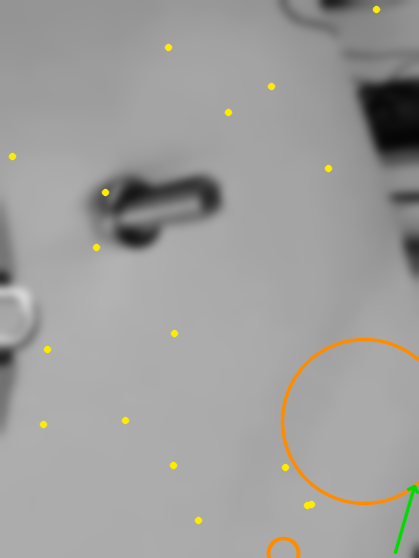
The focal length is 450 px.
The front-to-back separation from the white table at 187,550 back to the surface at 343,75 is twenty-one centimetres.
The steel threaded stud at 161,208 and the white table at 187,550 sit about twenty-two centimetres from each other.
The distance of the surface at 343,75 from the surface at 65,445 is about forty-seven centimetres.
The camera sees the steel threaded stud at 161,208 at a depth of twenty centimetres.
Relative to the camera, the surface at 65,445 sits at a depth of twenty centimetres.
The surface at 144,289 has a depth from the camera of twenty-five centimetres.
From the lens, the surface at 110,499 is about twenty-two centimetres away.
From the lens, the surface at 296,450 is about thirty-six centimetres away.
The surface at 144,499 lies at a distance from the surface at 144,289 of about twelve centimetres.
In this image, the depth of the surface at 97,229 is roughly twenty-two centimetres.
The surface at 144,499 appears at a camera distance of twenty-four centimetres.
